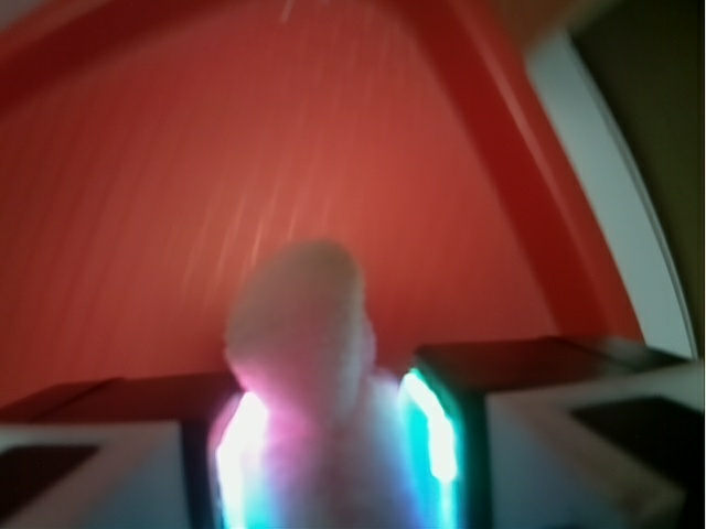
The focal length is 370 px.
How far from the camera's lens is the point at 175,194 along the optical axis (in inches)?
4.04

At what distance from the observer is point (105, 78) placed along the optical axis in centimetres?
9.8

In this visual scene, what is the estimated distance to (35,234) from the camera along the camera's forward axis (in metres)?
0.10

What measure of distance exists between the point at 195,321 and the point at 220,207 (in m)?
0.03

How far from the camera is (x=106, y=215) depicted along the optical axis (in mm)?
101

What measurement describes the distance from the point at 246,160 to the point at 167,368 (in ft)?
0.21

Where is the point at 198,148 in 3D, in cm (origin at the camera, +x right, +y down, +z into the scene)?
(-4.0, -3.5, 10.3)

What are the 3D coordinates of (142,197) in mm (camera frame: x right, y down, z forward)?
(-55, -20, 101)

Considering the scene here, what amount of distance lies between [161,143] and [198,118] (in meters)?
0.01

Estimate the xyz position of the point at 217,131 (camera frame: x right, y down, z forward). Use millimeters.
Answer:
(-34, -40, 104)

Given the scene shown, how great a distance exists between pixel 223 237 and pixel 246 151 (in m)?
0.03

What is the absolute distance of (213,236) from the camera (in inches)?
4.11

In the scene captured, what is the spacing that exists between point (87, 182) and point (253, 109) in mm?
52

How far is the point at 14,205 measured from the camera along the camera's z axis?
98mm

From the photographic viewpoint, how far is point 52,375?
101 mm

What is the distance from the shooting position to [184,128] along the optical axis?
0.10 m

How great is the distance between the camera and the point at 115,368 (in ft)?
0.34
